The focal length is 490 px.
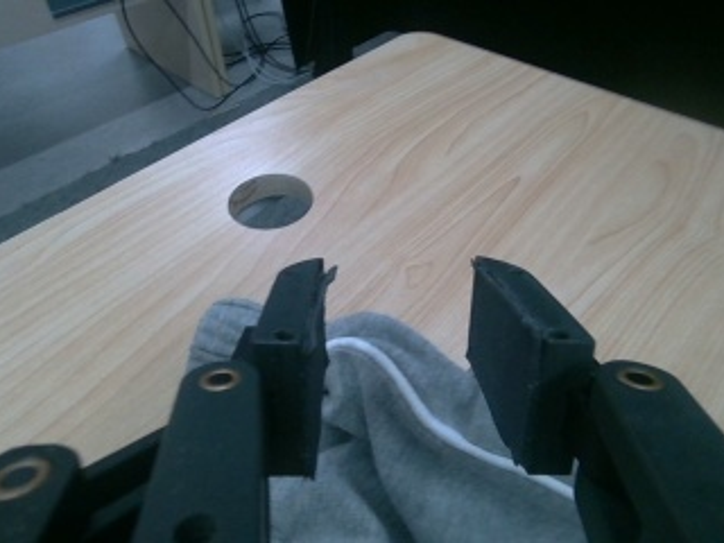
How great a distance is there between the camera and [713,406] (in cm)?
20.1

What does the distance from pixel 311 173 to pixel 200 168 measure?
71 mm

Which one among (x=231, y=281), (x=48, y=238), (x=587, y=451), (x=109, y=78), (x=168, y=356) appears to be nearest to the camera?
(x=587, y=451)

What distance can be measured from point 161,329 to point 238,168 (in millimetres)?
123

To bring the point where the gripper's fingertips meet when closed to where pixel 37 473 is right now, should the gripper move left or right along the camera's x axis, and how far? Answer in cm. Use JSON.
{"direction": "left", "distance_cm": 4.2}

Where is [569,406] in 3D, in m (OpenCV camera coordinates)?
(0.031, 0.020, 0.075)

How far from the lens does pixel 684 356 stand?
0.711 feet

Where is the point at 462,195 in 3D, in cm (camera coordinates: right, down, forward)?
(5.8, -4.4, 28.8)

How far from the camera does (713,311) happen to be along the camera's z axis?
23.3 cm

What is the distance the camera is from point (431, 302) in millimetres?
237

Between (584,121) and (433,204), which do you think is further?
(584,121)

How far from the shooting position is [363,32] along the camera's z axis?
1300mm

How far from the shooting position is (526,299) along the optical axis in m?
0.09

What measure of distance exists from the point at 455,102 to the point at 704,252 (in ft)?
0.61

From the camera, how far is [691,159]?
1.023 feet

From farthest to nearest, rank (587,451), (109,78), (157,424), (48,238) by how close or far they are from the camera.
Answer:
(109,78) → (48,238) → (157,424) → (587,451)

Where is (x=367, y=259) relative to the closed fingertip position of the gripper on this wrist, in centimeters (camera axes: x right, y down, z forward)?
(-0.4, -1.4, 14.2)

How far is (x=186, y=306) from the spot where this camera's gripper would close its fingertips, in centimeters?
15.1

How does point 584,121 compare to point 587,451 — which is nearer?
point 587,451

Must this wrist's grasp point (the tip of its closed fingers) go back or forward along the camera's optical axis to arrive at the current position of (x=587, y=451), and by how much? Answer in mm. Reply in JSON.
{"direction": "back", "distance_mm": 43}

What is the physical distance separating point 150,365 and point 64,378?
0.04 m

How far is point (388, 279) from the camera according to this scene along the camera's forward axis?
246 millimetres

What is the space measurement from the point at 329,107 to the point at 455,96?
0.310 ft

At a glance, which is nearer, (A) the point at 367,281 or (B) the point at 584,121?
(A) the point at 367,281

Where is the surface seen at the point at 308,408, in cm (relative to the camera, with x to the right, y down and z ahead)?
(-0.8, 2.1, 7.5)

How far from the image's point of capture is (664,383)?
6.7 cm

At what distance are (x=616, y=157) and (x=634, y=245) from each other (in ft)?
0.26
